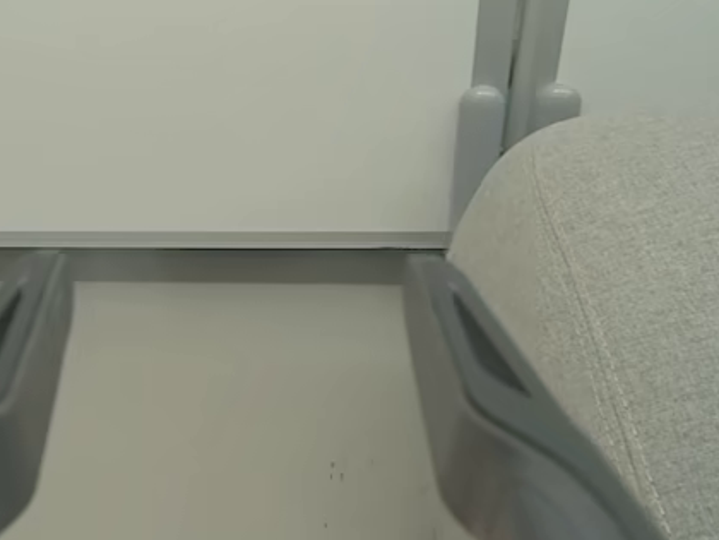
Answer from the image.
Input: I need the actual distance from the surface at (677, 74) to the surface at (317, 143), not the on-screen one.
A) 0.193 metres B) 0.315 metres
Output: B) 0.315 metres
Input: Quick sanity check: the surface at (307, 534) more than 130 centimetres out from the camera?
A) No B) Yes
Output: A) No
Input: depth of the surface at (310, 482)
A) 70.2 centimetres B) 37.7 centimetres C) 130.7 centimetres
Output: A) 70.2 centimetres
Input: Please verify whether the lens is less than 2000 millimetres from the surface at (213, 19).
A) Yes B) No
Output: A) Yes
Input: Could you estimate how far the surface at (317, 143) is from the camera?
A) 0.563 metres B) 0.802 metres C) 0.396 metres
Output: B) 0.802 metres
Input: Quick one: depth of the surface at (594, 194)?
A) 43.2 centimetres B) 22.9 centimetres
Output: A) 43.2 centimetres
